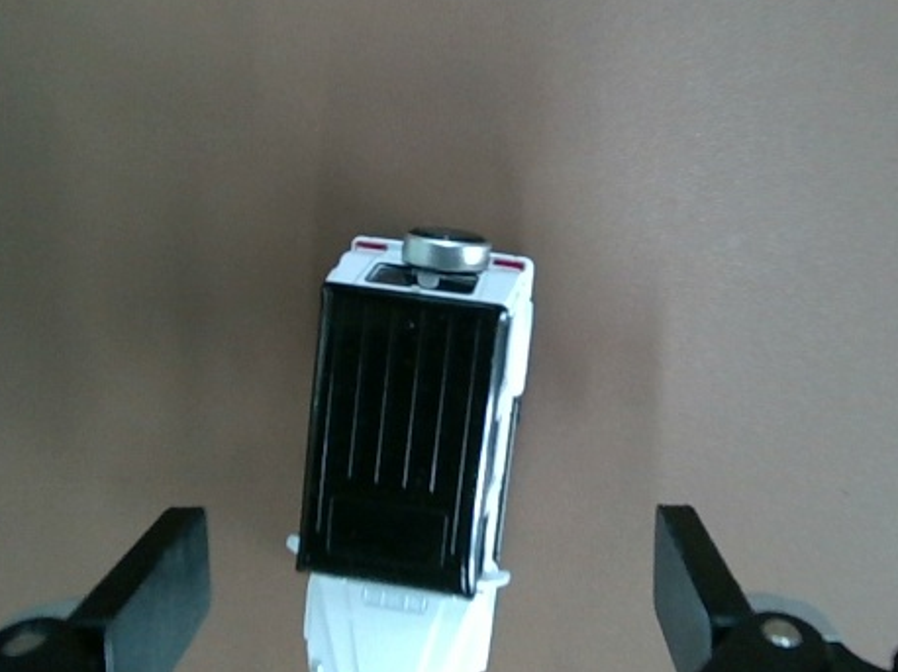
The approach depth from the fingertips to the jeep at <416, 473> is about 0.8 centimetres.
